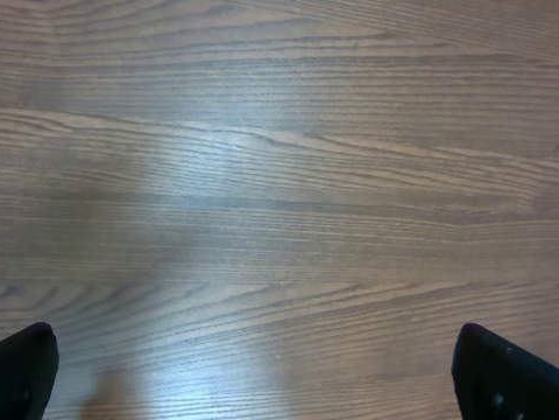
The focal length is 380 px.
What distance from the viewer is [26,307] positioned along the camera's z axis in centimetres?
33.3

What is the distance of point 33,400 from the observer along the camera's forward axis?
0.272 ft

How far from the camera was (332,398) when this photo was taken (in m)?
0.443

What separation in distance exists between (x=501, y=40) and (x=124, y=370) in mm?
573

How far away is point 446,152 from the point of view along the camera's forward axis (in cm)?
46.6

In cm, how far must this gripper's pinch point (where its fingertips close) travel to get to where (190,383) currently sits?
34.0

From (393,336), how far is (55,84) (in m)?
0.450

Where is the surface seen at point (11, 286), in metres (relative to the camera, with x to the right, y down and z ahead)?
(-0.248, 0.071, 0.328)

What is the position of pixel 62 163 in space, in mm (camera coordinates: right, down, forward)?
(-201, -43, 334)

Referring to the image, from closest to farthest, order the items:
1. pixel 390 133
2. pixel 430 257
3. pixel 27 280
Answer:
pixel 27 280
pixel 390 133
pixel 430 257

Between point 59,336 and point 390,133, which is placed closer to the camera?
point 59,336

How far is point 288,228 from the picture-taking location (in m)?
0.409

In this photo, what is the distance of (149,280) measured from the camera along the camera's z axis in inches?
14.45

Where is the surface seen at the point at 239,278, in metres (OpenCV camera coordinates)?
(-0.043, 0.072, 0.396)

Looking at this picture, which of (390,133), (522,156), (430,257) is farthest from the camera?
(522,156)

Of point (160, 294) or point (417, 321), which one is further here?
point (417, 321)

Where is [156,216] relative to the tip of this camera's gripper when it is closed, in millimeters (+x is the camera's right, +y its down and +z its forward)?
(-113, -28, 270)

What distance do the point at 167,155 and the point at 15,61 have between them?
15.5cm

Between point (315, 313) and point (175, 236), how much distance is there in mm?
177

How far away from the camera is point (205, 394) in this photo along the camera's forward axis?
395 millimetres

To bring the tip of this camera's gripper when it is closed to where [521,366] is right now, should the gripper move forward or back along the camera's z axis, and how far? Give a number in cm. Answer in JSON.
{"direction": "back", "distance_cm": 1.8}

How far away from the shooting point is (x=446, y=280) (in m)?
0.480

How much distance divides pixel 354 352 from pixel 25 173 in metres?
0.395

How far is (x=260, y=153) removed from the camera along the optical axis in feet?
1.291

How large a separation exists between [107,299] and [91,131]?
6.37 inches

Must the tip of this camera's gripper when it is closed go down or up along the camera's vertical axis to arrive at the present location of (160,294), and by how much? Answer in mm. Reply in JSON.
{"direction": "down", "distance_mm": 51}

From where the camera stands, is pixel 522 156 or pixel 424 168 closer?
pixel 424 168
